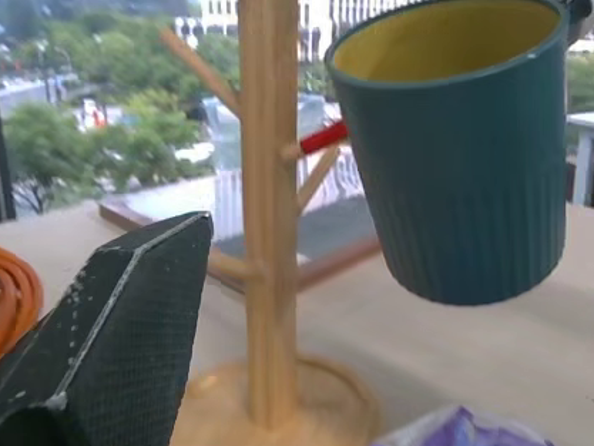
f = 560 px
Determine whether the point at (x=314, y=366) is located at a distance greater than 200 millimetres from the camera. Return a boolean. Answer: true
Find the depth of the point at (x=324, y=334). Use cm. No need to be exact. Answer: 43 centimetres
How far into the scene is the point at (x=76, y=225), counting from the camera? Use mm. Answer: 652 millimetres
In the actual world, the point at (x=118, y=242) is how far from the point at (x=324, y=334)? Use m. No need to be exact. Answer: 0.37 metres
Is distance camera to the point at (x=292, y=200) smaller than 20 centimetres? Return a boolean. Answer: false
